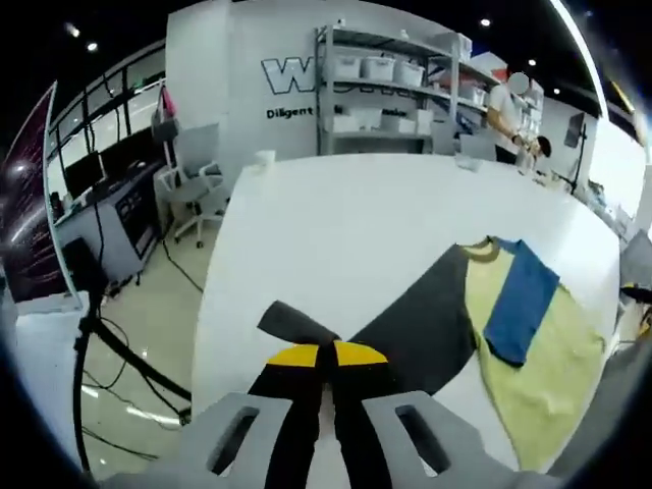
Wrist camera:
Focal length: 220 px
camera range to the white table seen at column 336, row 219: 0.484 metres
Euclidean distance the white table seen at column 336, row 219 to the surface at column 438, row 149: 1.950 metres
the surface at column 293, row 288 or the surface at column 442, row 321 farther away: the surface at column 293, row 288
